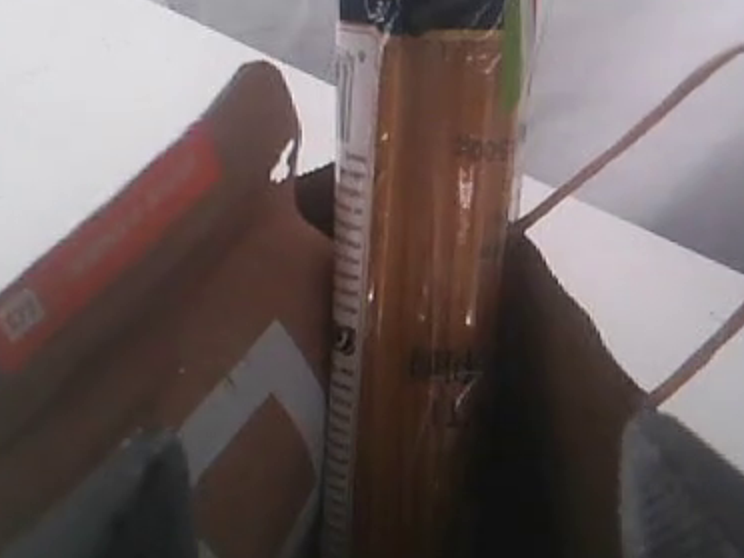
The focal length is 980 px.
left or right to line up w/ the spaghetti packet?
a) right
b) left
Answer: a
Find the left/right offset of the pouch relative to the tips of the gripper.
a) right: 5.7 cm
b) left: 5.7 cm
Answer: b
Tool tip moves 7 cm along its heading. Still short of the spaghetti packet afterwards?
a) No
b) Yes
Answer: b
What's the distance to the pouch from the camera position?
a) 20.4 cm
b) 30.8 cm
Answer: a
